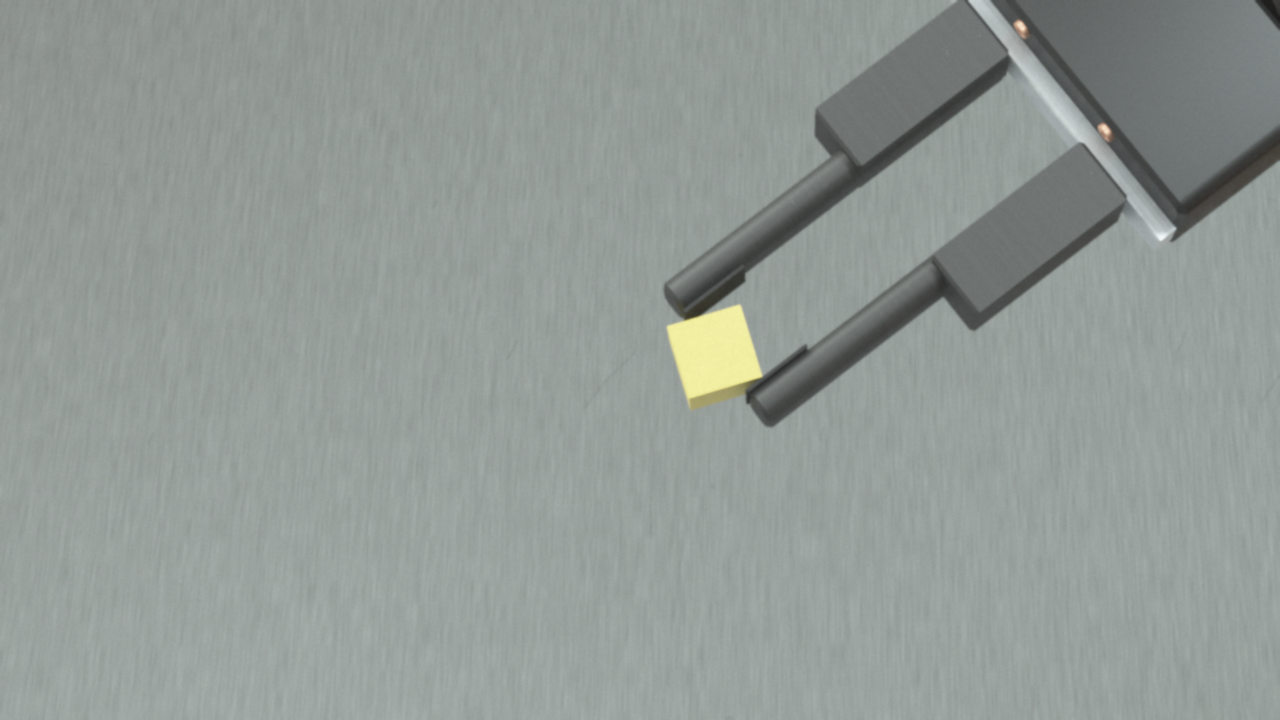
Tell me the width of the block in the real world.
0.8 inches
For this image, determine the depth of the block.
37.8 inches
